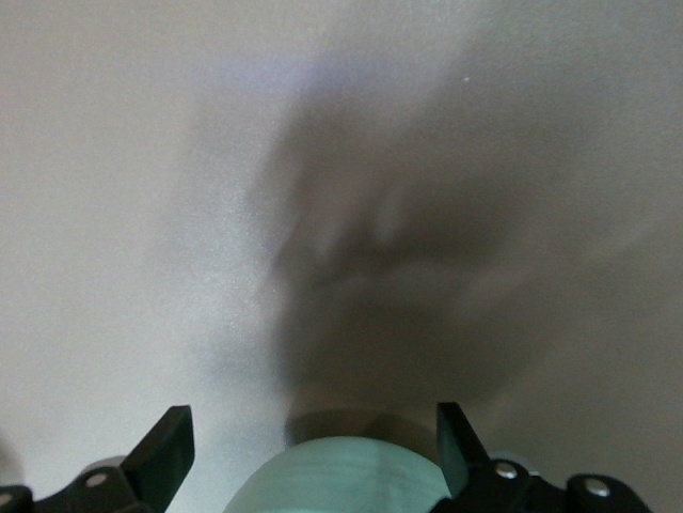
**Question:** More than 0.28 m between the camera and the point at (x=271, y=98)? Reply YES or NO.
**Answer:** NO

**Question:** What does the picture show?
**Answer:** A rounded pale green object sits between two black gripper fingers, against a plain greyish surface with a large dark shadow on it.

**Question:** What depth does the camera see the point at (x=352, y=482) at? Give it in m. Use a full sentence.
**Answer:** The point at (x=352, y=482) is at a depth of 0.155 m.

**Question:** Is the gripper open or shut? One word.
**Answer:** Open

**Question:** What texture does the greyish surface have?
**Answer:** Fine, slightly speckled grain

